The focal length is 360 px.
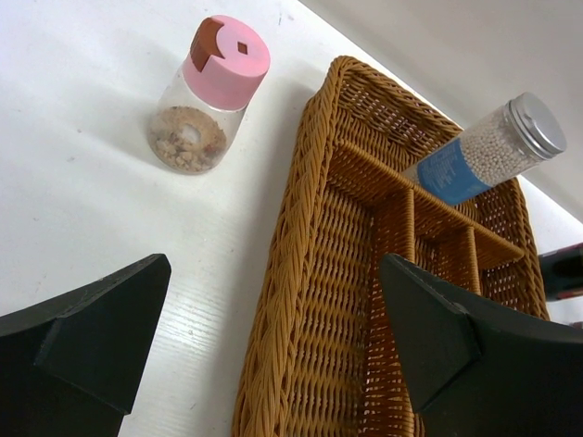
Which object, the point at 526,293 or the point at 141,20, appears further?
the point at 526,293

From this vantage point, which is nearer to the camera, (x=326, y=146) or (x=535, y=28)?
(x=326, y=146)

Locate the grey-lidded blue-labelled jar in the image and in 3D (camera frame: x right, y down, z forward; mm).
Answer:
(486, 148), at (167, -60, 312)

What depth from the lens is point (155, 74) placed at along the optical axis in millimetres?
310

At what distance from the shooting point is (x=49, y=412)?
76 mm

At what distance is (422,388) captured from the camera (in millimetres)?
105

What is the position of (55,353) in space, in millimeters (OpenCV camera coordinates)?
(-52, 30, 78)

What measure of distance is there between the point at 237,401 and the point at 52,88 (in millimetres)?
257

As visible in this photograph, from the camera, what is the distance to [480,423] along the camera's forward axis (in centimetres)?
7.5

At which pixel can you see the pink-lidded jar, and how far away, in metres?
(212, 93), 0.222 metres

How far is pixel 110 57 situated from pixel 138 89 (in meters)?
0.03

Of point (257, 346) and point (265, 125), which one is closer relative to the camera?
point (257, 346)

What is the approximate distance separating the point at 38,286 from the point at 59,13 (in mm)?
223

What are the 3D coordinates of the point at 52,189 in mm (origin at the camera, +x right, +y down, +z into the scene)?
(-157, -19, 232)

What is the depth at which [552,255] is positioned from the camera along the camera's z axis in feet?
1.58

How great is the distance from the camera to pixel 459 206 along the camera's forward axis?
45.3cm

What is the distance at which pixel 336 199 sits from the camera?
0.35m

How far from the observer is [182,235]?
265mm

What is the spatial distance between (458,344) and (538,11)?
547mm
